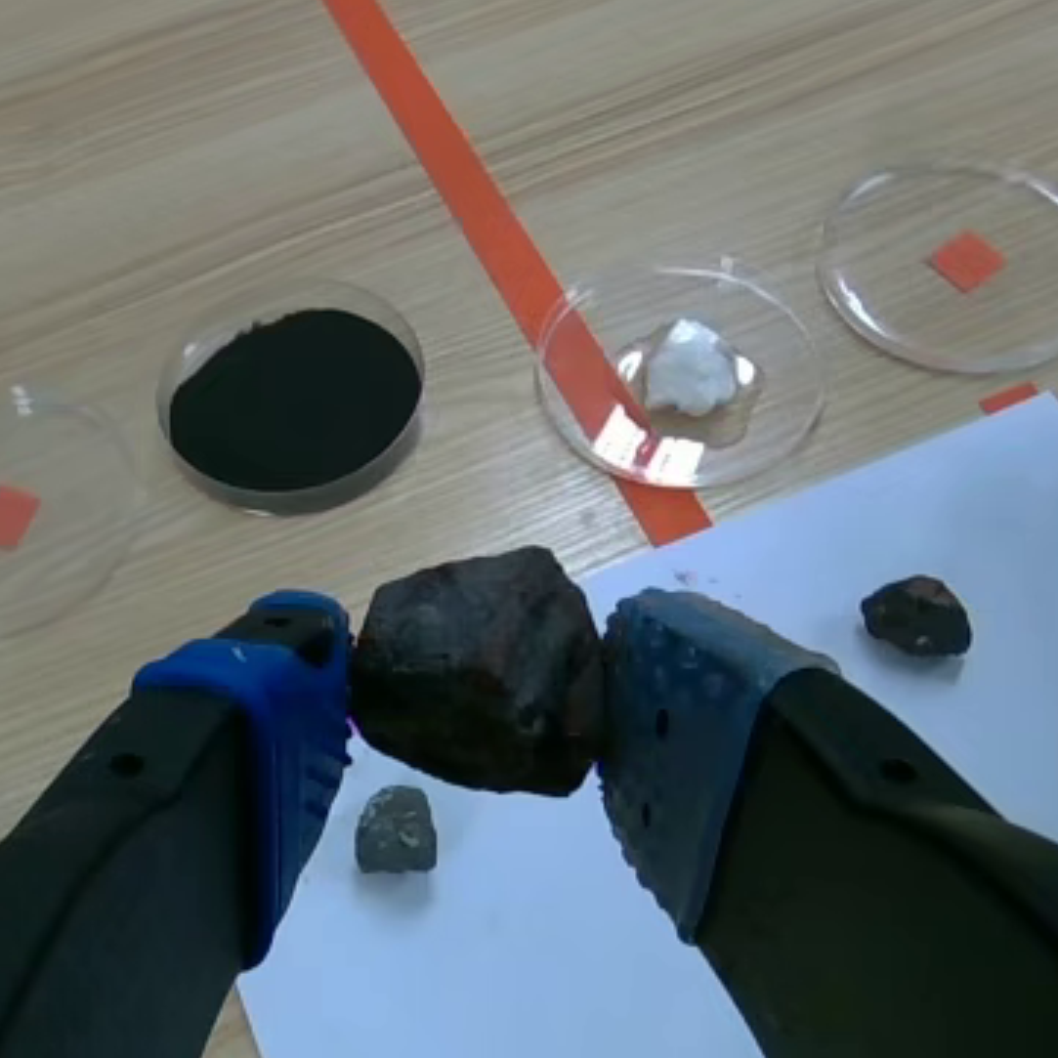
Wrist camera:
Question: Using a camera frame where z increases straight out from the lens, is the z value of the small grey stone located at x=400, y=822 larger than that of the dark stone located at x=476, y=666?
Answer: yes

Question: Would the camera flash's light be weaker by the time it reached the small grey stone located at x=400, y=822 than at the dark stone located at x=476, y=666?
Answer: yes

